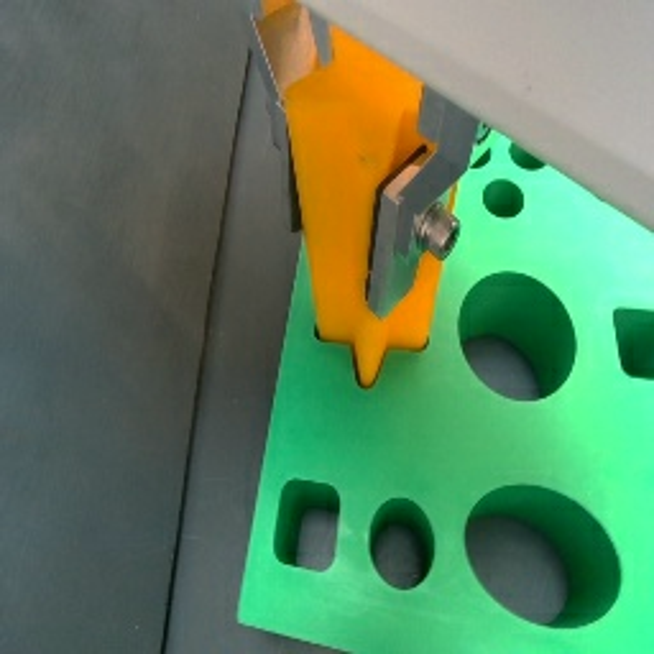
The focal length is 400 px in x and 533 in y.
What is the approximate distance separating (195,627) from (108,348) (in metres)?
0.122

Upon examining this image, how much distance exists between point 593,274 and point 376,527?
0.140 meters

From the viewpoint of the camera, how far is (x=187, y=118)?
0.308m

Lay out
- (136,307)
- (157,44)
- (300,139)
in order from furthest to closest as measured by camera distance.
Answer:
(157,44) > (136,307) > (300,139)

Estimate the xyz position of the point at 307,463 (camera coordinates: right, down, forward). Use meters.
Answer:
(-0.005, 0.043, 0.170)

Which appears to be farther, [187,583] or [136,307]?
[136,307]

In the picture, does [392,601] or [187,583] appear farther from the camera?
[187,583]

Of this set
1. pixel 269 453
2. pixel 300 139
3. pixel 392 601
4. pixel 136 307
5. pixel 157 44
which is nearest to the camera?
pixel 300 139

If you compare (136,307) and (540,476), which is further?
(136,307)

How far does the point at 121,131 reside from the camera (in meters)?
0.265

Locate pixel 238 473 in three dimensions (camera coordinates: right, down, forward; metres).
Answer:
(-0.047, 0.063, 0.235)

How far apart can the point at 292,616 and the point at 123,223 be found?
19.9cm

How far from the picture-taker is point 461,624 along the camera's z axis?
5.68 inches

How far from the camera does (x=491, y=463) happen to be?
164mm

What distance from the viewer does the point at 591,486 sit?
0.159 m

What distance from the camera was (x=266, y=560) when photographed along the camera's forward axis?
0.518ft

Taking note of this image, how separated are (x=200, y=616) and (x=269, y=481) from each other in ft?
0.288

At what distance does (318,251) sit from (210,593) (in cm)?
15.3

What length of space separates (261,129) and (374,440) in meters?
0.251

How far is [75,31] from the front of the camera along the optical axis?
26.2cm

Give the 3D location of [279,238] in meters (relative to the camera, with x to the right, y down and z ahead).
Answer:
(-0.029, -0.051, 0.296)

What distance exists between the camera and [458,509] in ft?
0.516

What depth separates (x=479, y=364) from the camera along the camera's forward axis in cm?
23.2
